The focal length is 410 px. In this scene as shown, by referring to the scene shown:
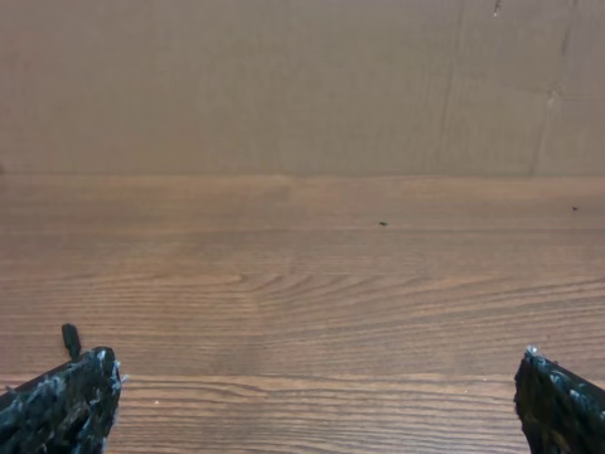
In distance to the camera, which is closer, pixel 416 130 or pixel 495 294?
pixel 495 294

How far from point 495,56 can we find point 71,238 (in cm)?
58.1

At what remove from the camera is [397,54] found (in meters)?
0.54

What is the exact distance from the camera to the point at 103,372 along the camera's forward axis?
0.300 feet

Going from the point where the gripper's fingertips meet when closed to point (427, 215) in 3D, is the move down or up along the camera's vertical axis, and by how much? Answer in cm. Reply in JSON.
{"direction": "up", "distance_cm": 4.9}

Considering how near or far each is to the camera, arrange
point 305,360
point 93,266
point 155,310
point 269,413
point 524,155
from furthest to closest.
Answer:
1. point 524,155
2. point 93,266
3. point 155,310
4. point 305,360
5. point 269,413

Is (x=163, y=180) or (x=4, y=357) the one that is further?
(x=163, y=180)

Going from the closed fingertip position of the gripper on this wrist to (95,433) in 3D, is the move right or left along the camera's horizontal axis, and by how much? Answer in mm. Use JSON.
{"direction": "left", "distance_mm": 48}

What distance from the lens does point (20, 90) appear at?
1.960 feet

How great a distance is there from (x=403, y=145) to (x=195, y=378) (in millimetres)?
440

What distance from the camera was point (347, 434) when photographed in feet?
0.86

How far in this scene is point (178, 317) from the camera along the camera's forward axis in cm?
36.2

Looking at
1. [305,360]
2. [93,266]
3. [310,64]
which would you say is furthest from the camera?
[310,64]

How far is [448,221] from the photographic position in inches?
19.38

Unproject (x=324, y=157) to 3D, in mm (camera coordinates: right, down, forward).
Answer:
(34, -105, 616)

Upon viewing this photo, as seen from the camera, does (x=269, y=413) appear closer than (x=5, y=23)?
Yes

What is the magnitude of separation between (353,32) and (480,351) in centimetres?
42.2

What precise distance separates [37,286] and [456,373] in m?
0.39

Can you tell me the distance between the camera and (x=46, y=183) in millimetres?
622

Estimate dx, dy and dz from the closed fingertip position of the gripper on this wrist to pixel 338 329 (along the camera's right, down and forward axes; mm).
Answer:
(26, 52, 247)

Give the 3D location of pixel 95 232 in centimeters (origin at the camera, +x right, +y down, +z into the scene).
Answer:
(-24.3, 0.7, 49.2)

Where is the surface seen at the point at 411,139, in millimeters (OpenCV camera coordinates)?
(161, -129, 595)

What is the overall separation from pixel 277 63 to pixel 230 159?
15.8 cm

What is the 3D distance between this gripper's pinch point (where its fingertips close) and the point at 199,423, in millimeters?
214

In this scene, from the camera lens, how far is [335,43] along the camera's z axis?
54.1 cm

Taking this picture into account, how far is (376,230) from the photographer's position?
1.573ft

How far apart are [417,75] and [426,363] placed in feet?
1.32
